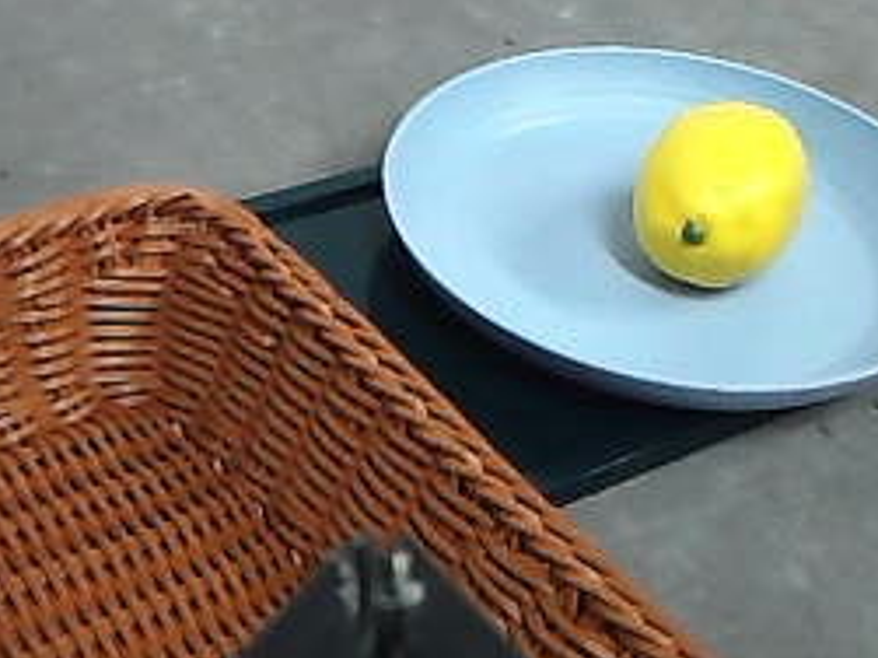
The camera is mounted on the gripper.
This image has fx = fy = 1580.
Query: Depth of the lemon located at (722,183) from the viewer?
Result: about 507 millimetres
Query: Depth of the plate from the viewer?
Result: about 581 millimetres
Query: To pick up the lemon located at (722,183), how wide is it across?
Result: about 56 millimetres
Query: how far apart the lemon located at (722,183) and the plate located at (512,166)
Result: about 97 millimetres
